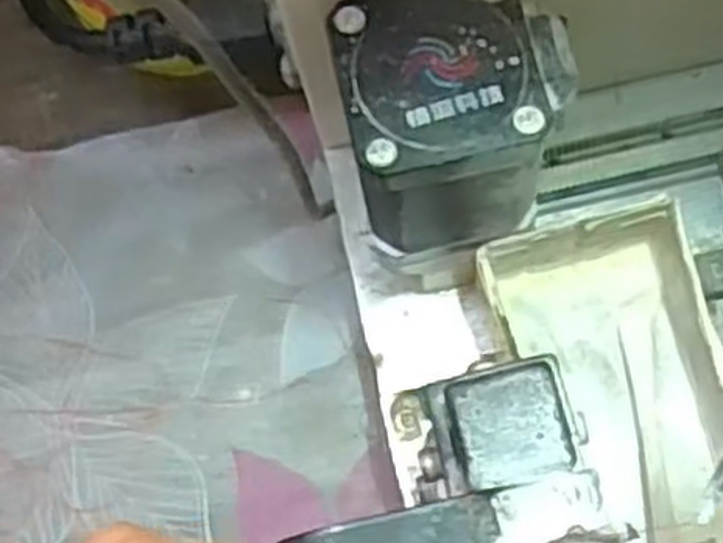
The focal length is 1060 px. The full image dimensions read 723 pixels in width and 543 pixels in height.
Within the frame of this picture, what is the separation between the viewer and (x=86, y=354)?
33.0cm

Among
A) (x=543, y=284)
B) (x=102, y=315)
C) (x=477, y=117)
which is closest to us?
(x=477, y=117)

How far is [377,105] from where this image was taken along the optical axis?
0.22 m

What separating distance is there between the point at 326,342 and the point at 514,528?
155 millimetres

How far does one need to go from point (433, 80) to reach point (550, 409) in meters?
0.08

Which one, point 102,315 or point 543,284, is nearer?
point 543,284

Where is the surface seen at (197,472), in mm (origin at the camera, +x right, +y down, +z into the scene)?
(-48, 59, 317)

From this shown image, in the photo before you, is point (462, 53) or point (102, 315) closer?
point (462, 53)

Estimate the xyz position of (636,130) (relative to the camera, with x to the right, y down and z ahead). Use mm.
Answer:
(82, -42, 313)

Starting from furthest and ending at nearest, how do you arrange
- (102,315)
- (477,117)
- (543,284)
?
(102,315) → (543,284) → (477,117)

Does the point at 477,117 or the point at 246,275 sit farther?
the point at 246,275

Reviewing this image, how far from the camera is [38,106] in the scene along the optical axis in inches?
13.97

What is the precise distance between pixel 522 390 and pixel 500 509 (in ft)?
0.07

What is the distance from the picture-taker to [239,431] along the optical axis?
320 mm

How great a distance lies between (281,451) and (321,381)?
24 mm

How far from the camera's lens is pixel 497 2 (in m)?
0.23

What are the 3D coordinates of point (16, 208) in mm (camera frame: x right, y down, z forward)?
(-107, -19, 343)

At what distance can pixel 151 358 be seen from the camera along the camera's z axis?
0.33 meters

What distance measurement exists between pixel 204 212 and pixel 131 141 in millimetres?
33

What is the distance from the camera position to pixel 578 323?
0.29m

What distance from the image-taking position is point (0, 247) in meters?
0.34

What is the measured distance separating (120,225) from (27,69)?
0.213 feet

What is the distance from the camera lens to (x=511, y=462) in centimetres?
18.3
